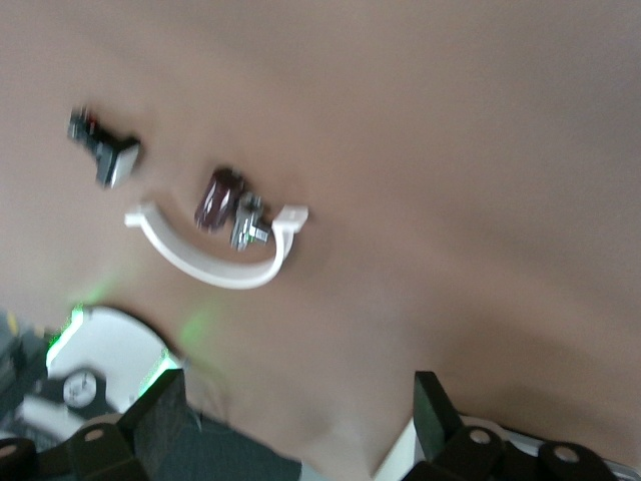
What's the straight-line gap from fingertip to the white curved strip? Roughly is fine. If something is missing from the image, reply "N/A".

The white curved strip is 0.30m away.

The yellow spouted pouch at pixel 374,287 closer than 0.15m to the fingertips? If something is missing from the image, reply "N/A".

N/A

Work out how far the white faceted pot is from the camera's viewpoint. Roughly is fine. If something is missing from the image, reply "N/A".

N/A

